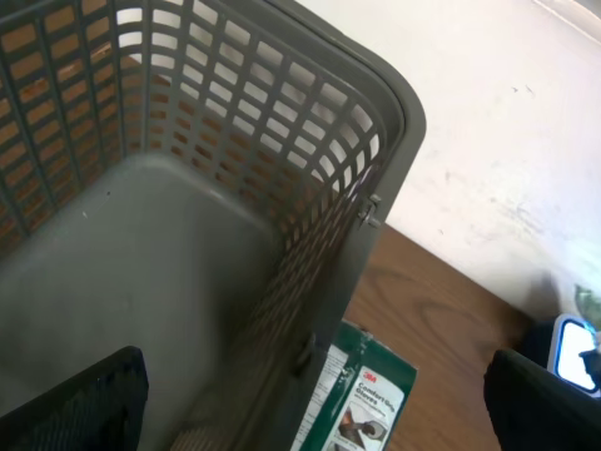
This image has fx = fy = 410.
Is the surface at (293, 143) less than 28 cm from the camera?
no

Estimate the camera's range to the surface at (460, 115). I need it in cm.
47.9 cm

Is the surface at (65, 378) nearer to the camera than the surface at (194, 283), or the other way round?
the surface at (65, 378)

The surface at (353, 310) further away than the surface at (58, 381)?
yes

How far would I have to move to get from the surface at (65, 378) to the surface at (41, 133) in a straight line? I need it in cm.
22.7 cm

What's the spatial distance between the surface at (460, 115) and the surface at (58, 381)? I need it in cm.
51.0 cm

